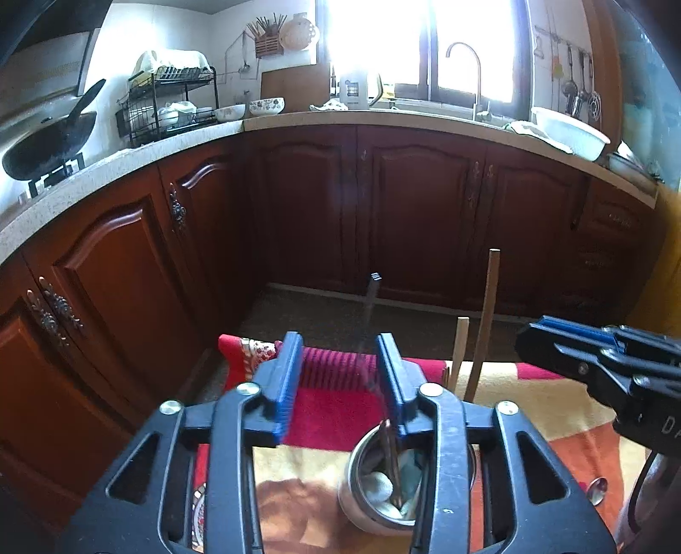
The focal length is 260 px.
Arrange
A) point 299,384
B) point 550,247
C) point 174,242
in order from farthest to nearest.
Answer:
point 550,247 > point 174,242 > point 299,384

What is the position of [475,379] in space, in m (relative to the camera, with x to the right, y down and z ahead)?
(0.081, 0.059, 0.131)

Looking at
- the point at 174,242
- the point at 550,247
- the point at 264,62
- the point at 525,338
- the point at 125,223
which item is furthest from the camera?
the point at 264,62

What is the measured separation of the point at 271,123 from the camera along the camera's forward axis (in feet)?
2.430

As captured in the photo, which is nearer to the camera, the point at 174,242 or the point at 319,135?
the point at 174,242

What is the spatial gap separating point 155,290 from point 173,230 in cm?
16.6

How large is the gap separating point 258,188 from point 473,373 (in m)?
0.934

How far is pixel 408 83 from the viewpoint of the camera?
1.044 meters

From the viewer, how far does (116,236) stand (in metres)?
0.414

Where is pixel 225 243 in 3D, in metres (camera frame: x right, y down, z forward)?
(-0.384, -0.124, 0.847)

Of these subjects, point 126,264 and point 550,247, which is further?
point 550,247

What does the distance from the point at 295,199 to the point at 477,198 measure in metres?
0.622

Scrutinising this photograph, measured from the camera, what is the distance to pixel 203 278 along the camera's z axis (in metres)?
0.755

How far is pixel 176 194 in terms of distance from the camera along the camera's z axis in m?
0.576

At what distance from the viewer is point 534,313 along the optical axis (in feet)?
2.990

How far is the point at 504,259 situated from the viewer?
82.5 cm

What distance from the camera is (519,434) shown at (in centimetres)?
5.3

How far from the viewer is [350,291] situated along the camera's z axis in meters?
1.110

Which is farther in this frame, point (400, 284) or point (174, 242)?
point (400, 284)

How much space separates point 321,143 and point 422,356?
32.07 inches

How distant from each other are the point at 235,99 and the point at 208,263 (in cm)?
104.7

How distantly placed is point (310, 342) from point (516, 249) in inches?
33.17

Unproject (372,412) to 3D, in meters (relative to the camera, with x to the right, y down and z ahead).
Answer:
(0.037, 0.141, 0.252)
